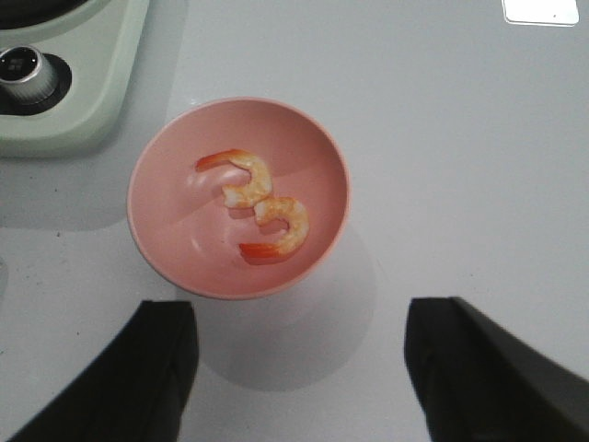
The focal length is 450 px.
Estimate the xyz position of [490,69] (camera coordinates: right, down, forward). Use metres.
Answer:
(0.167, -0.118, 0.383)

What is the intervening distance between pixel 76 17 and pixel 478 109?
1.021 ft

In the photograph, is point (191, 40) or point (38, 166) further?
point (191, 40)

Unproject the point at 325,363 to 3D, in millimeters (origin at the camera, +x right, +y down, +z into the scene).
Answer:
(21, 98, 291)

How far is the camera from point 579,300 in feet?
1.000

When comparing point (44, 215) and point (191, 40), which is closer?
point (44, 215)

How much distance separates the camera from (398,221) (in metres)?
0.328

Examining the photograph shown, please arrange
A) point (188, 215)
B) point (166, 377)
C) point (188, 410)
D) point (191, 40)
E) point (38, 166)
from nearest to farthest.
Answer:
point (166, 377)
point (188, 410)
point (188, 215)
point (38, 166)
point (191, 40)

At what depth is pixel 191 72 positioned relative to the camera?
15.12 inches

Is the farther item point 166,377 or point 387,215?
point 387,215

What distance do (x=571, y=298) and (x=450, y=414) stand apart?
0.272m

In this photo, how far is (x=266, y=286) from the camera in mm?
268

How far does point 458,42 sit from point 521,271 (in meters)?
0.204

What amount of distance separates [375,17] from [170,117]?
0.202 meters

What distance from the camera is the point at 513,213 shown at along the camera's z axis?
33.1cm

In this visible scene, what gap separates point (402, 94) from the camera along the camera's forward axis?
1.226 feet

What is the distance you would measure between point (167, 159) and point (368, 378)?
7.51 inches

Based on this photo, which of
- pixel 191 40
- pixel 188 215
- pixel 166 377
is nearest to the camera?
pixel 166 377

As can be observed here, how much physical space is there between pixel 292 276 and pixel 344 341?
6.9cm

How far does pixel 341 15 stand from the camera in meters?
0.409

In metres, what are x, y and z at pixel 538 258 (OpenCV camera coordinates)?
(0.171, 0.033, 0.317)

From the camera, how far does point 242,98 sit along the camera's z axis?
300mm

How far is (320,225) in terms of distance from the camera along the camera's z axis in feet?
0.976
